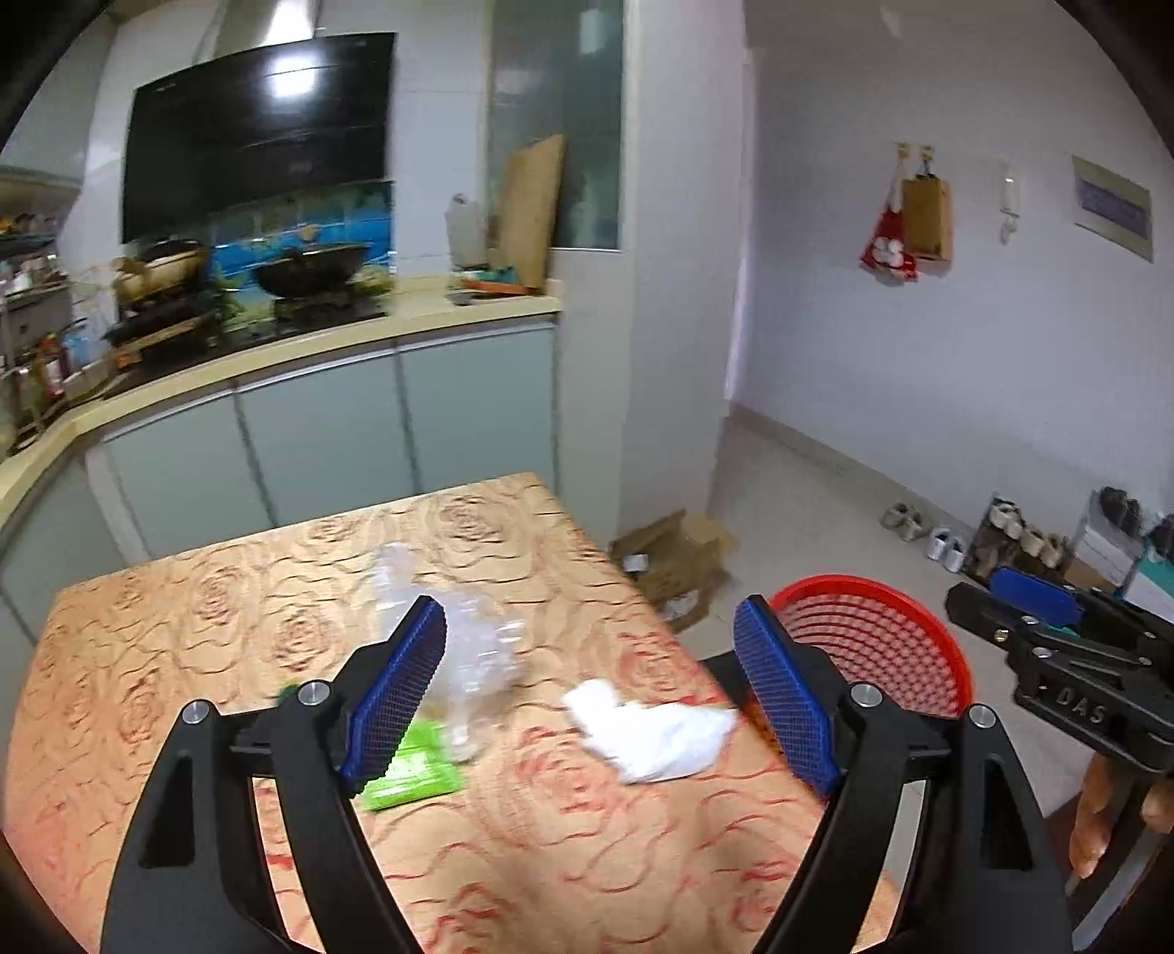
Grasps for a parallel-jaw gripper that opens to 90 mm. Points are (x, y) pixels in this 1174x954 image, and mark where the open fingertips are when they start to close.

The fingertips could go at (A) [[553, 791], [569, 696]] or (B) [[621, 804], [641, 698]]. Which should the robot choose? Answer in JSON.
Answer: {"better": "B", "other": "slips"}

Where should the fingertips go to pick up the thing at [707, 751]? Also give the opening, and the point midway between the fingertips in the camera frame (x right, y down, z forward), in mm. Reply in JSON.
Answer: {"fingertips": [[648, 801], [654, 704]], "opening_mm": 64, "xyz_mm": [36, 145, 219]}

